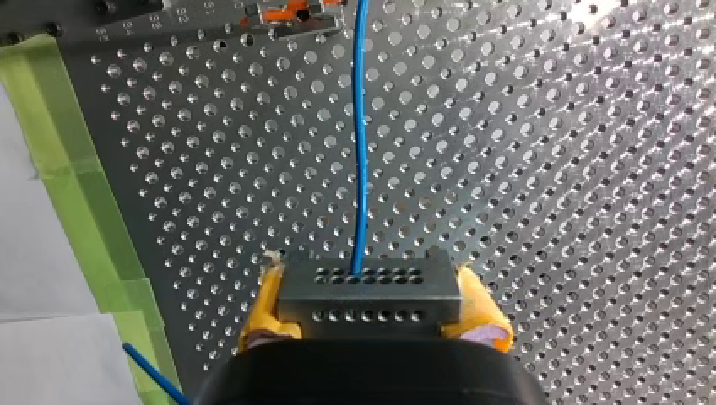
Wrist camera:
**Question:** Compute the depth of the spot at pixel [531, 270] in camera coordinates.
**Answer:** 40.2 cm

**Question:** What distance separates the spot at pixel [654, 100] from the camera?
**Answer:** 35.3 cm

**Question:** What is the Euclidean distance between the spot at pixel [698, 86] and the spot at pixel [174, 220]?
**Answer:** 39.1 cm

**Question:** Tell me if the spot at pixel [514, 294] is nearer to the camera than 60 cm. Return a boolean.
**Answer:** true

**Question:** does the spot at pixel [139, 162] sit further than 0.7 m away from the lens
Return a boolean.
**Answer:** false

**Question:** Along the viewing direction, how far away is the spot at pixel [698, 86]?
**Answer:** 34.9 cm

